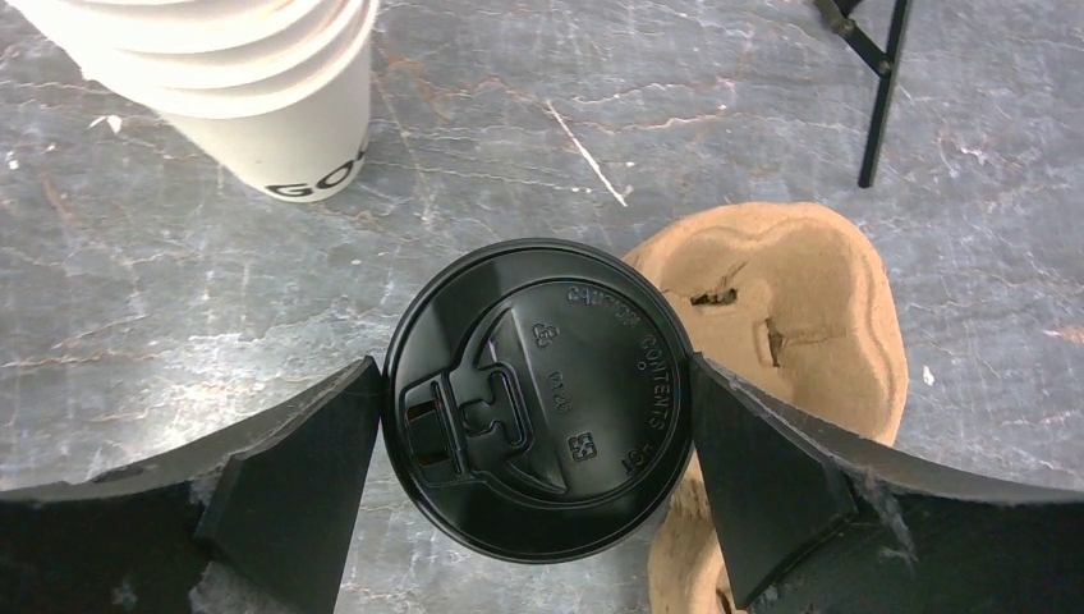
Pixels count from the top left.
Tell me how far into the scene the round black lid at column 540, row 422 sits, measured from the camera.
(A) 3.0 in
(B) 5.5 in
B
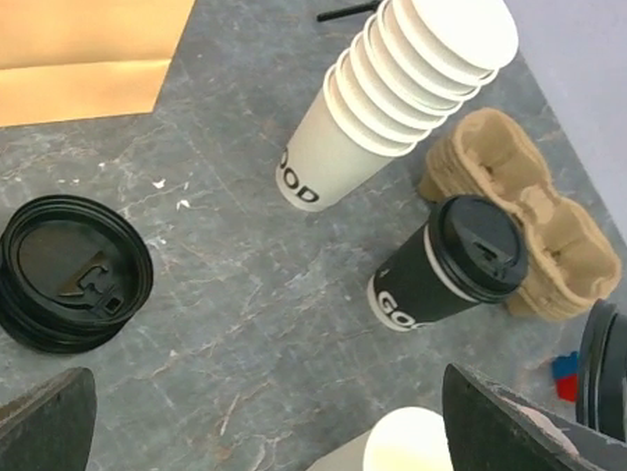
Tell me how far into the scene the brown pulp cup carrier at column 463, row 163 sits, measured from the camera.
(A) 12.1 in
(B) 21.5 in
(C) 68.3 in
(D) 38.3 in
B
